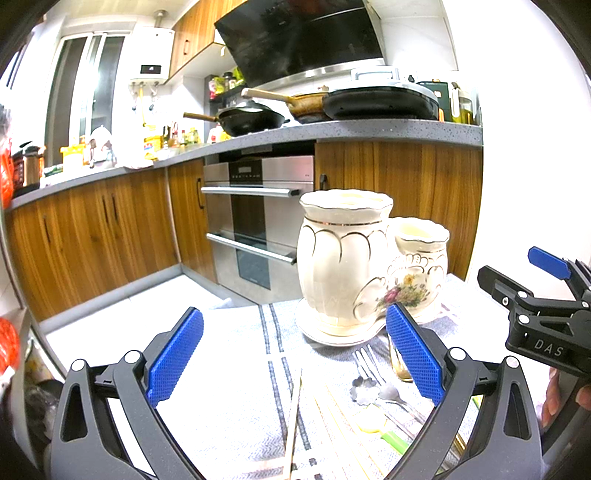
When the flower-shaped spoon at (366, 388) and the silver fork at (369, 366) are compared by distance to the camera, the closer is the flower-shaped spoon.
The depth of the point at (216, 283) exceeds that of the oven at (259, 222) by 36.5 centimeters.
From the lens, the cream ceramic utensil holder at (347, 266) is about 17.8 centimeters away.
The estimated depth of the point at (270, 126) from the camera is 108.0 centimeters.
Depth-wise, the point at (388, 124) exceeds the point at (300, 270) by 20.8 centimeters.
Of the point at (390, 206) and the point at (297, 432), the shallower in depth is the point at (297, 432).
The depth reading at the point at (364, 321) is 20.6 centimeters.
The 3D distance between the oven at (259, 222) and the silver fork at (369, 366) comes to 66.7 centimeters.
